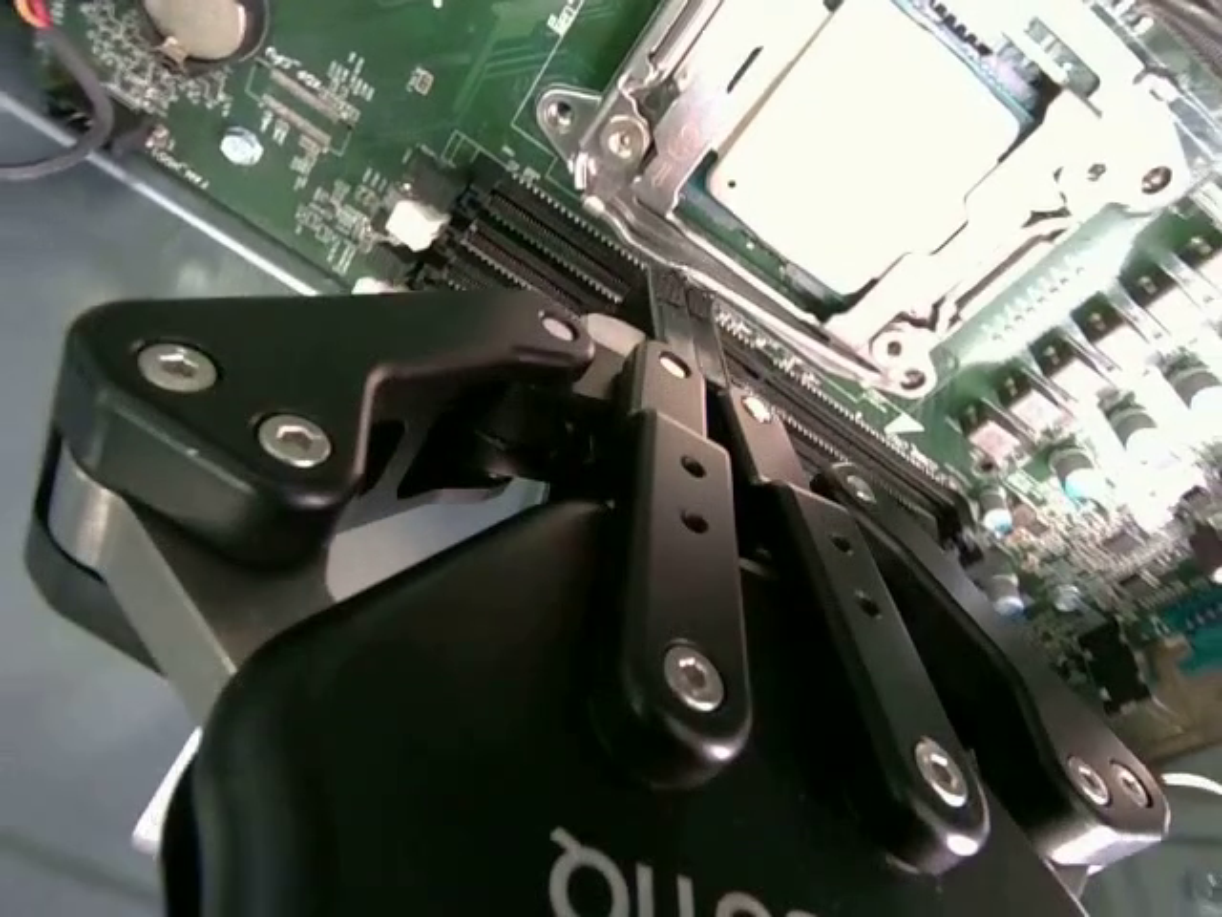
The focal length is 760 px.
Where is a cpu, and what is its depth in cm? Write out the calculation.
Position in the image: (869, 144)
Edges: (781, 81), (955, 228)
Span in the image = √((955 − 781)² + (228 − 81)²) = 228 px
True span ≈ 4.3 cm
Distance = focal length × true span / span in the image = 760 × 4.3 / 228 = 14.3 cm
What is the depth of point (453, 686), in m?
0.065
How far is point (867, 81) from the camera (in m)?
0.128
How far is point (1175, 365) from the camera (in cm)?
16.0
